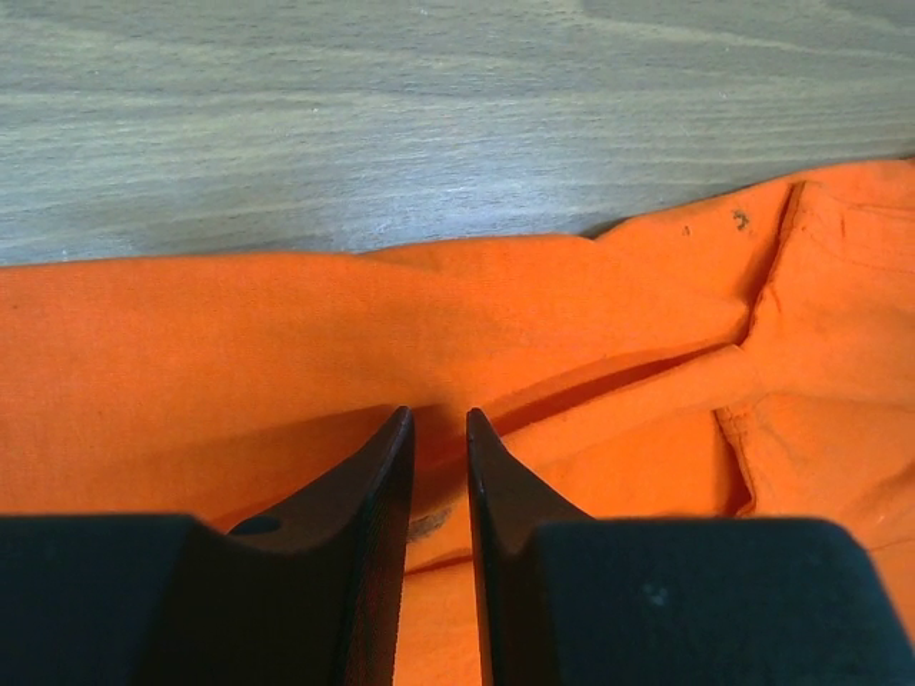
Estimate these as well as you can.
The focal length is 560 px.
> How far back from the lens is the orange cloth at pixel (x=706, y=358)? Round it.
18 cm
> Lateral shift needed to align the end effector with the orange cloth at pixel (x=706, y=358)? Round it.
9 cm to the right
